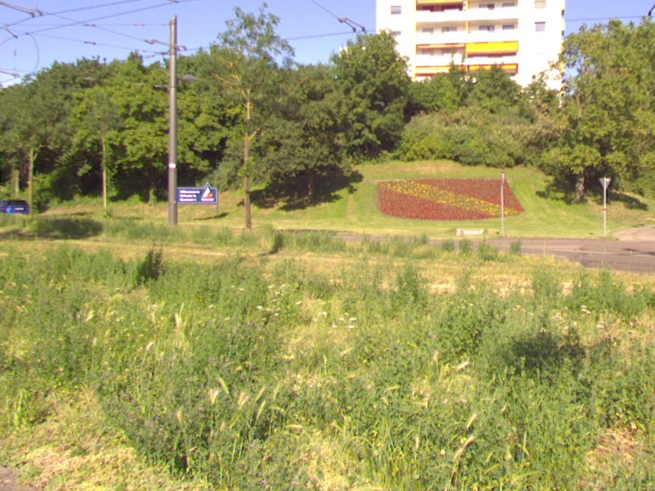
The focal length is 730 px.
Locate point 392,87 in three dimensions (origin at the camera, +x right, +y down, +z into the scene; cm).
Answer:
(465, -1101, 5171)

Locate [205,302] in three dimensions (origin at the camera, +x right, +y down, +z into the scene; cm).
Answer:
(-129, 58, 820)

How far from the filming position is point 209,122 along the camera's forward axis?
5602 cm

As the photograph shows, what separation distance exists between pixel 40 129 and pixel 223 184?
58.5 ft

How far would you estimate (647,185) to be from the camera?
57.3 meters

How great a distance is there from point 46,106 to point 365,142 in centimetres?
2138

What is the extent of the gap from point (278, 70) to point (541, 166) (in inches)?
1255

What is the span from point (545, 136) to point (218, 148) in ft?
80.3

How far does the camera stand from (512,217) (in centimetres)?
4250

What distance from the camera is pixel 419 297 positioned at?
8.63m

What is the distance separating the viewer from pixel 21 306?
25.4 feet

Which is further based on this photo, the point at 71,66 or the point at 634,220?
the point at 71,66

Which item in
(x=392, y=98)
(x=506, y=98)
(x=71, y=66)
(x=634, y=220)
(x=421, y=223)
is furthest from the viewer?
(x=71, y=66)

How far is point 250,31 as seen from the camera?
2495 centimetres

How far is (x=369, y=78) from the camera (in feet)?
167

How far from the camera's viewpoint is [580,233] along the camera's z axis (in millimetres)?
38127

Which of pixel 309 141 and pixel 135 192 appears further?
pixel 135 192

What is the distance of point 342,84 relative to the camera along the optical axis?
51.4 metres

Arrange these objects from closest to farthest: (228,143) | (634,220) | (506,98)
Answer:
(634,220)
(228,143)
(506,98)

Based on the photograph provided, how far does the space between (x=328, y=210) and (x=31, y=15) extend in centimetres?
3090

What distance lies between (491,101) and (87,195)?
36863 mm

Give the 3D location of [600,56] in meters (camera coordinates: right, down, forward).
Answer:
(16.82, -11.24, 42.88)

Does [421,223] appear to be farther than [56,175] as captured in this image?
No
